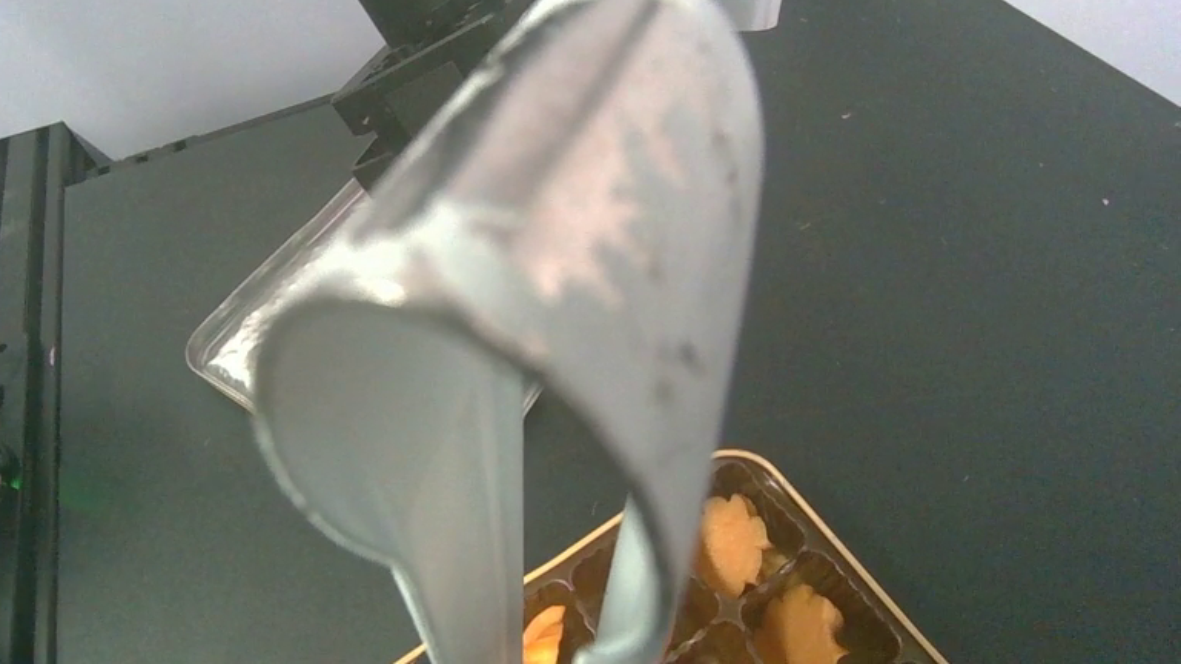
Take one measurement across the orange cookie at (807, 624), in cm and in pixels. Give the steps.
True size ≈ 2.7 cm
Opposite edges: (762, 624), (840, 624)
Size in pixels = 840 − 762 = 78 px
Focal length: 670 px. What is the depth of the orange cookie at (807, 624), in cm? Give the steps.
Distance = focal length × true size / size in pixels = 670 × 2.7 / 78 = 23.2 cm
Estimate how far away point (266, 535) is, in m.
0.31
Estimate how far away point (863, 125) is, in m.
0.44
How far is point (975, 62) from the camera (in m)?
0.48
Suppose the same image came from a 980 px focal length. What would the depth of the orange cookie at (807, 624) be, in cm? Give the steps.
Distance = focal length × true size / size in pixels = 980 × 2.7 / 78 = 33.9 cm
